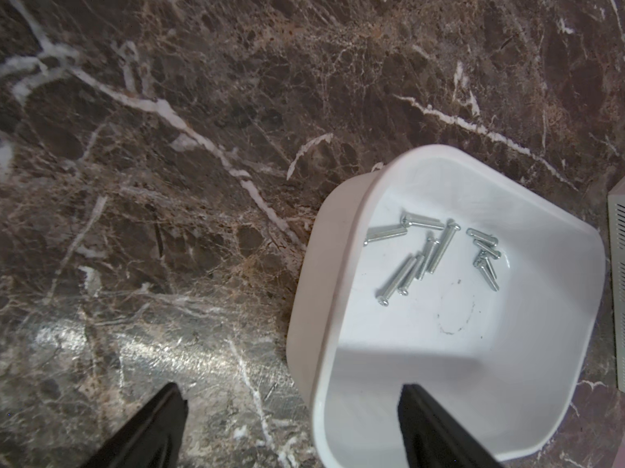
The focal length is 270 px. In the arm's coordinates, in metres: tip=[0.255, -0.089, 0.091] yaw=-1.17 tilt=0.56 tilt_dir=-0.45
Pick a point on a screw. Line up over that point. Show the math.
Screw: at (400, 275)
Spot straight below the gripper: (237, 318)
Offset right in the image ≈ 0.123 m
Offset up in the image ≈ 0.014 m
Image right, in the arm's axes = (cos(yaw), sin(yaw)) = (cos(-1.17), sin(-1.17)) = (0.390, -0.921)
Image up, in the arm's axes = (-sin(yaw), cos(yaw)) = (0.921, 0.390)
Move = offset right · image right + offset up · image up = 0.123 · (0.390, -0.921) + 0.014 · (0.921, 0.390) = (0.061, -0.108) m
New position = tip + move = (0.255, -0.089) + (0.061, -0.108) = (0.316, -0.197) m
Length of the move = √(0.061² + (-0.108)²) = 0.124 m
Lined up before the move (within 0.02 m)? 0.124 ≥ 0.02, so no
